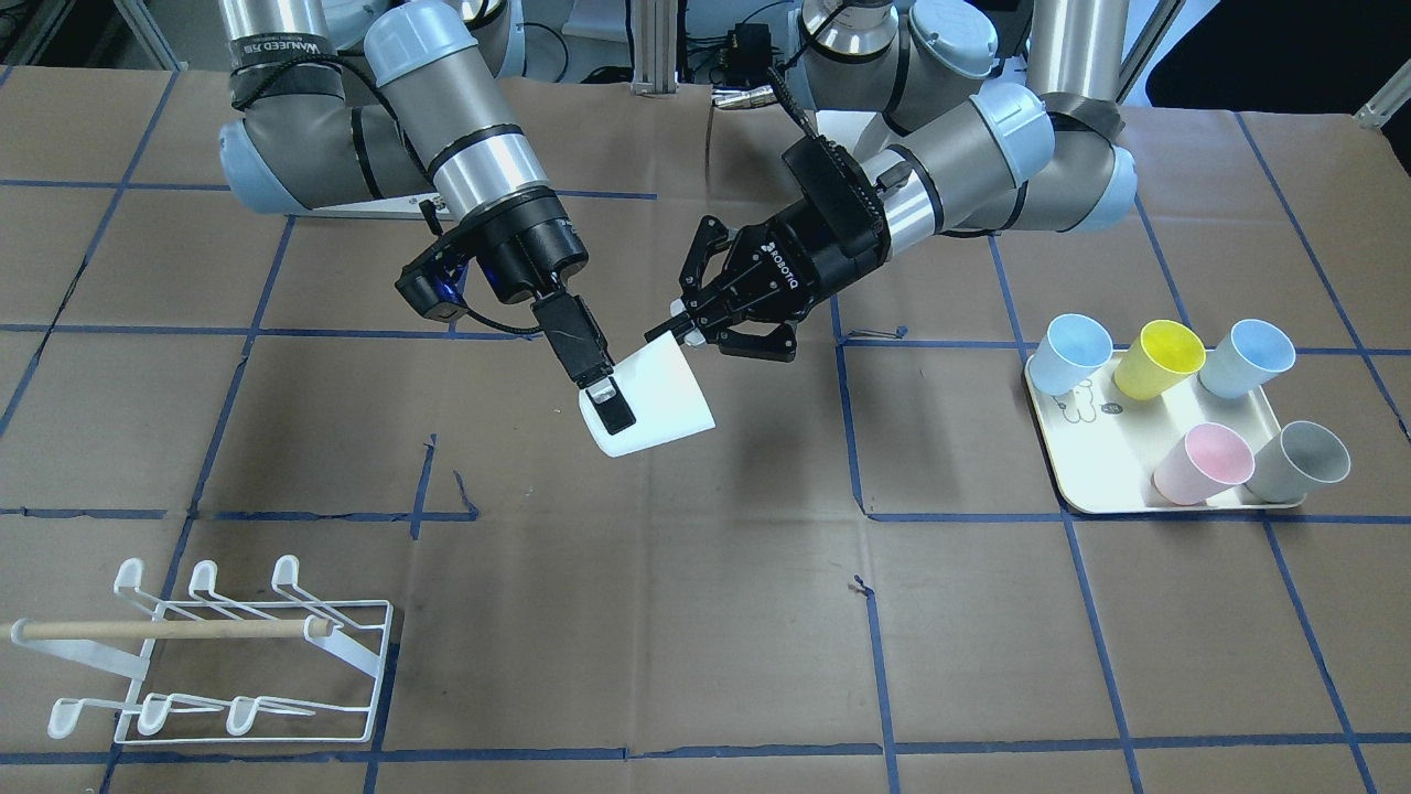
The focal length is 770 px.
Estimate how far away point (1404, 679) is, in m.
0.803
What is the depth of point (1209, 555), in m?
0.865
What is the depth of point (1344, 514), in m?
0.900
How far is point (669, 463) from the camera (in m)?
0.883
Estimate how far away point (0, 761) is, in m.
0.700
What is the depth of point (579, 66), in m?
2.263
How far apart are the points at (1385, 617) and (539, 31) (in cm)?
234.1
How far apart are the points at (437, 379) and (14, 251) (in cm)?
59.2
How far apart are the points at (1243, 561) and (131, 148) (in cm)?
154.1
